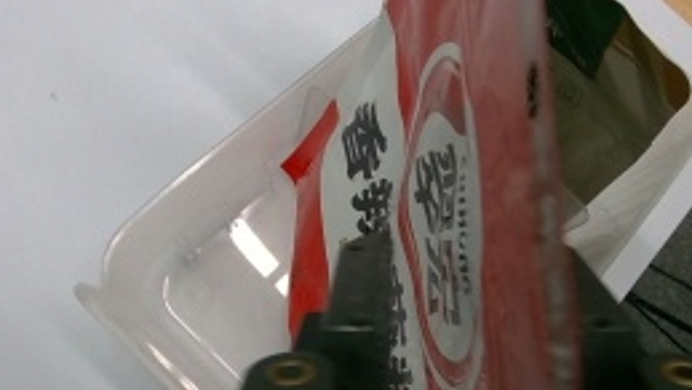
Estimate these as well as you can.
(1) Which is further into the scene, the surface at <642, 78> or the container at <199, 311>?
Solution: the container at <199, 311>
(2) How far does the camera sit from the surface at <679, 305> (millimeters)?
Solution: about 991mm
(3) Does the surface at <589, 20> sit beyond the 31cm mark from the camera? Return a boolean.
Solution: false
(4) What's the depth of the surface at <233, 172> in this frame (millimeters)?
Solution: about 296mm
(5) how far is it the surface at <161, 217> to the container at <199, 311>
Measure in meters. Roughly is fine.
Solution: about 0.05m
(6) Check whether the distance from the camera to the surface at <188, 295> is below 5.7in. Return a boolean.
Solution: false
